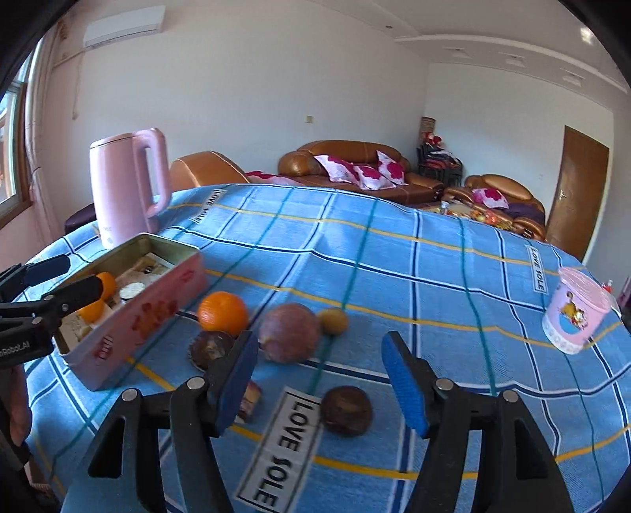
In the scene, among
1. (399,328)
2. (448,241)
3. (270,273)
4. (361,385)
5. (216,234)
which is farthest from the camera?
(216,234)

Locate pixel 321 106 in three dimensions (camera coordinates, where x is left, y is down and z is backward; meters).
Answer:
(-0.032, -1.963, -2.407)

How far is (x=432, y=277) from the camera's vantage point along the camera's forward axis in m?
0.302

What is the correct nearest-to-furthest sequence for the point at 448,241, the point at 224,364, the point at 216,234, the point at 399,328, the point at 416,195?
the point at 224,364 → the point at 399,328 → the point at 448,241 → the point at 216,234 → the point at 416,195

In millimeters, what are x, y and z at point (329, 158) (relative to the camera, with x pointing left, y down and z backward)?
(-107, -1150, -2269)

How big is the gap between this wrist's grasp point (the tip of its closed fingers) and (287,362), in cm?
6.0

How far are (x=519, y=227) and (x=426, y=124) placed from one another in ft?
8.432

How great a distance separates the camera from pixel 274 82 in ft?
6.383

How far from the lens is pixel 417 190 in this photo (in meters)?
2.680

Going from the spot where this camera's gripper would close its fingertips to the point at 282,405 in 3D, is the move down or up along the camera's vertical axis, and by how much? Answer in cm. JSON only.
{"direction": "down", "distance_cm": 6.0}

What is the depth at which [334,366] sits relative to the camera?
0.625 feet

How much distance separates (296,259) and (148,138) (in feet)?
1.125

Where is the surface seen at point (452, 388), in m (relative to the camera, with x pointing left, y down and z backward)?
(-0.046, 0.040, -0.066)

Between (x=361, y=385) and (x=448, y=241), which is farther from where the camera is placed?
(x=448, y=241)

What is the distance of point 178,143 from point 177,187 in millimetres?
998

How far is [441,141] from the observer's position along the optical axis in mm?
3412

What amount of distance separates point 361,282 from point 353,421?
0.180 metres

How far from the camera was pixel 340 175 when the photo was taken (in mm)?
2160

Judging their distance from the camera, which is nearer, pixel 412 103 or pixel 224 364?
pixel 224 364

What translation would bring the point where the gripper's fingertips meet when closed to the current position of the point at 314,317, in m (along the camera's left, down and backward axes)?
(0.004, -0.002, -0.054)

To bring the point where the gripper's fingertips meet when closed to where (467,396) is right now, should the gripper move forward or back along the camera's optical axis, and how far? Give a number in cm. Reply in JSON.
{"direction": "back", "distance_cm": 6.8}

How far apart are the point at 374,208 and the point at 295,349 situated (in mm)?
294

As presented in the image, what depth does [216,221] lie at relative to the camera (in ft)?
1.325

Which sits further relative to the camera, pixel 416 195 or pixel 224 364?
pixel 416 195

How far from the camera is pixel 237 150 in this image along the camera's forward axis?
2.129 m

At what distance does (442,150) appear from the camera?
3.135m

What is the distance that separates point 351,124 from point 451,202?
1.644 metres
